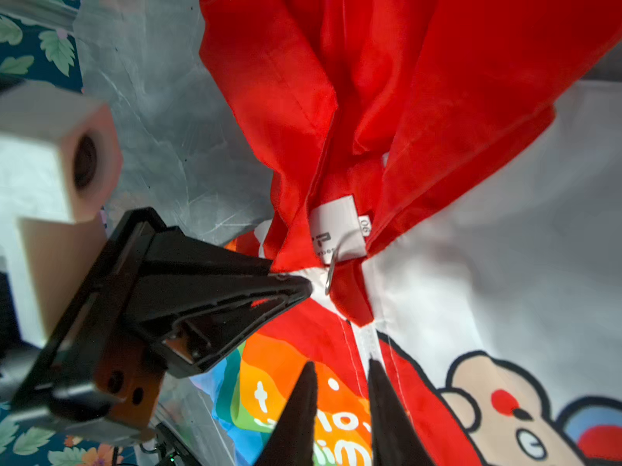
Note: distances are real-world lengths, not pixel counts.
Query: Compute the norm of the vector from the spot at (x=329, y=345) to the spot at (x=379, y=122). Answer in a sentence.
Result: A straight line from the spot at (x=329, y=345) to the spot at (x=379, y=122) would be 13.0 centimeters long.
Query: If you measured straight from the spot at (x=308, y=412) to the spot at (x=270, y=299) with a ruler, what would you get? Answer in a sentence.
Result: Measured in 3D, the distance from the spot at (x=308, y=412) to the spot at (x=270, y=299) is 7.2 centimeters.
Query: Which one is closer up, the spot at (x=270, y=299) or the spot at (x=379, y=122)? Answer in a sentence.
Result: Comparing the spot at (x=270, y=299) and the spot at (x=379, y=122), the smaller distance from the camera belongs to the spot at (x=379, y=122).
